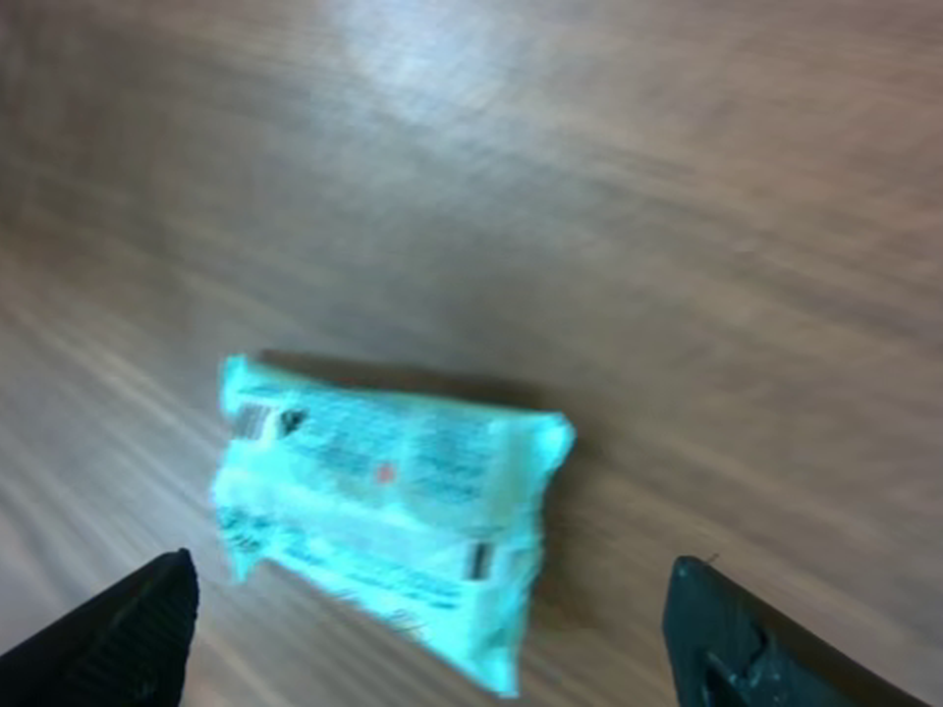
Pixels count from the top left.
Operator: From where this photo was taken, how far away is the light blue wipes pack?
Robot: 186 mm
Operator: For the light blue wipes pack, what's the left/right correction for the gripper?
Robot: Left by 14 mm
